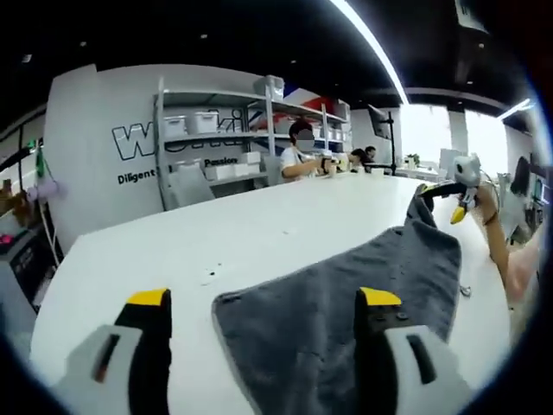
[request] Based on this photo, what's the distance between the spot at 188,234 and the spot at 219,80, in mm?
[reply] 2755 millimeters
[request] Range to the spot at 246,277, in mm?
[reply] 328 millimeters
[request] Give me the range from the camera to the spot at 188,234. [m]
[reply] 0.539 meters
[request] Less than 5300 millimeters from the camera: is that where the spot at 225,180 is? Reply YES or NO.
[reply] YES
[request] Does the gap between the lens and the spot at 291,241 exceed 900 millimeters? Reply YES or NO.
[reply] NO
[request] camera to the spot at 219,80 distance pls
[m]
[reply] 2.248 meters
